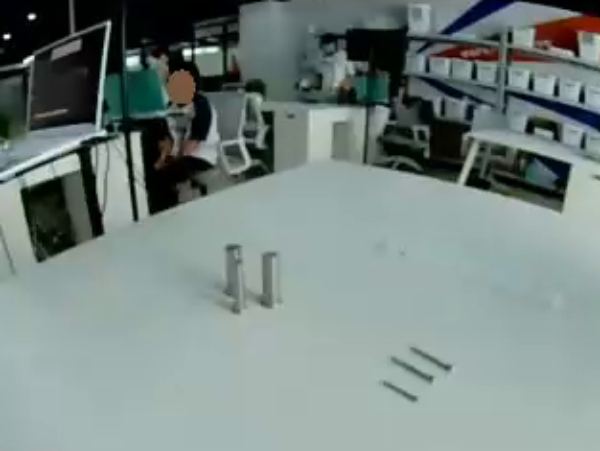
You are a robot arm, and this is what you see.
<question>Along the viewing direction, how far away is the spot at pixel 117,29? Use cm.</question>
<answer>167.6 cm</answer>
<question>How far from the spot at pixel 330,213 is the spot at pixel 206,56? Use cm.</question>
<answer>623.3 cm</answer>
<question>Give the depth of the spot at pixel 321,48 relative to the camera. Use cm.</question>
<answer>576.0 cm</answer>
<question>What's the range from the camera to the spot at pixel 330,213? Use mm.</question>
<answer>794 mm</answer>
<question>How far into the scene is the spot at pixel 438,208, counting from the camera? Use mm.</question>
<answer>869 mm</answer>
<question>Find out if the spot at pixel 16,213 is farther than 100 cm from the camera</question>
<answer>yes</answer>
